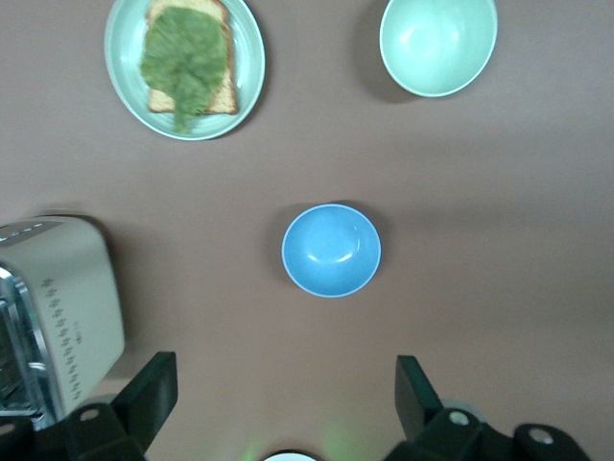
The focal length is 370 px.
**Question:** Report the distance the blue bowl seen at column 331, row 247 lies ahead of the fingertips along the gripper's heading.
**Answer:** 39.5 cm.

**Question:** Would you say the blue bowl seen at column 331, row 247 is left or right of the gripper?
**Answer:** Right.

